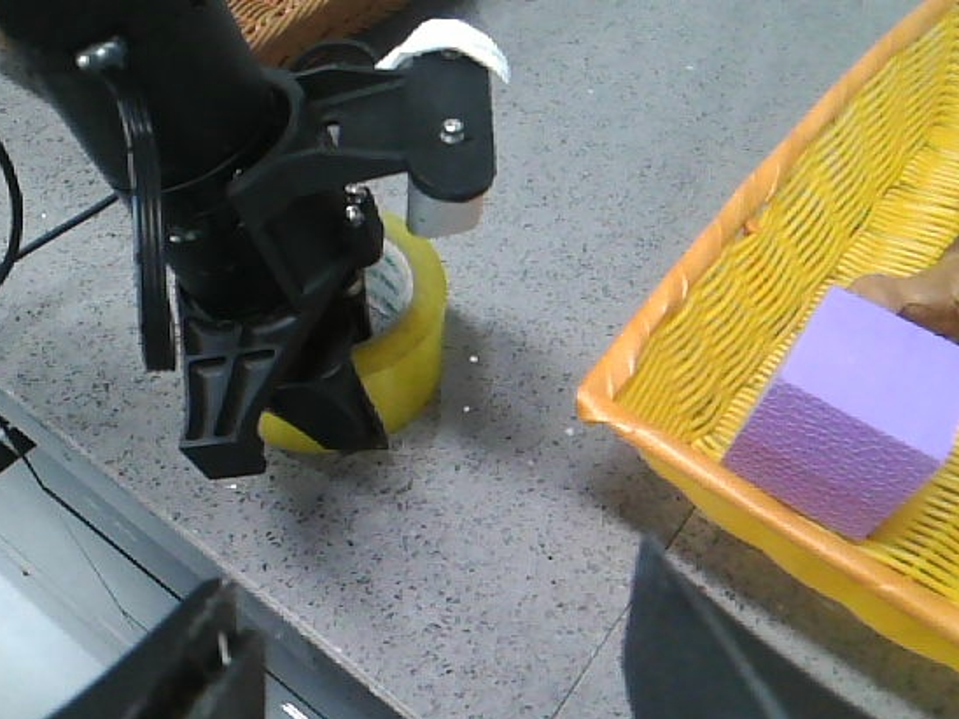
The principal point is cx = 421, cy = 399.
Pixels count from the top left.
**Question:** Assuming camera axes x right, y down, z forward, what's the position vector of the yellow tape roll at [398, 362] with respect to the gripper fingertips, in centimeters?
**Answer:** (-1.3, -4.7, 23.6)

